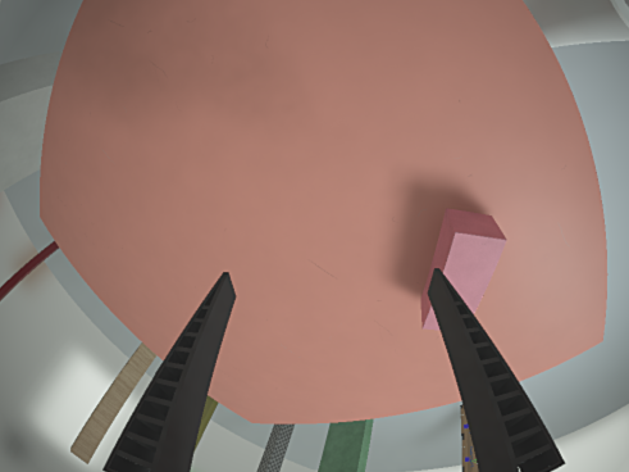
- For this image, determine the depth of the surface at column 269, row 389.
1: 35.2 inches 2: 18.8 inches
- 2
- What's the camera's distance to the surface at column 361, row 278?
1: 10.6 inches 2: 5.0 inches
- 1
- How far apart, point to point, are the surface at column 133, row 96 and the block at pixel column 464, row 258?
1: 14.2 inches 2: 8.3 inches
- 1
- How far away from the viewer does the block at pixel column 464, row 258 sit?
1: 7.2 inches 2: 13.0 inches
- 1
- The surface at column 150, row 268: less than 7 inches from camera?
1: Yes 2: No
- 2
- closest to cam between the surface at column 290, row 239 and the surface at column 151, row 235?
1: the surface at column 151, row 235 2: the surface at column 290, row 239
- 2
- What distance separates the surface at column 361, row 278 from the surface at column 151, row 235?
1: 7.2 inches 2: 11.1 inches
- 2
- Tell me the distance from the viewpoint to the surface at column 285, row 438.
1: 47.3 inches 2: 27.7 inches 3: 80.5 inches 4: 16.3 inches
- 3
